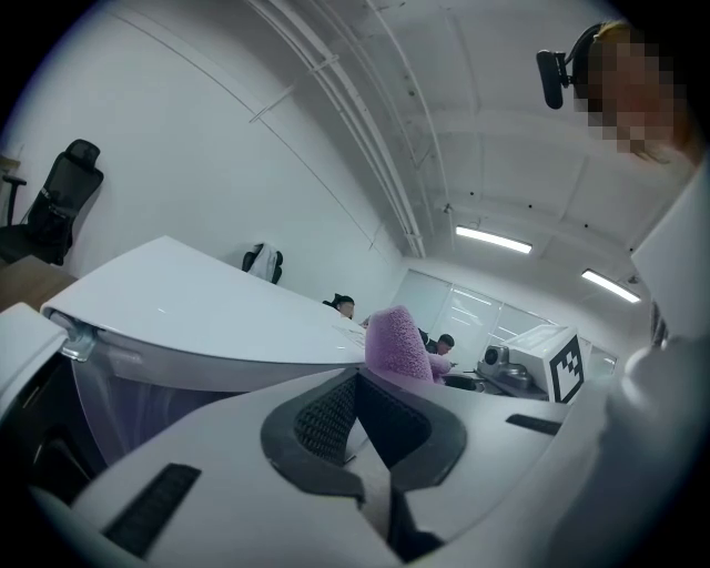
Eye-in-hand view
In this image, which is closer: pixel [362, 347] or pixel [426, 239]?
pixel [362, 347]
Please estimate how far pixel [443, 265] lies from pixel [452, 176].
1.8 metres
Now determine: pixel [395, 184] or pixel [432, 193], which is farther from the camera?
pixel [432, 193]
Do you think pixel [443, 265] or pixel [452, 176] is closer to the camera?
pixel [452, 176]
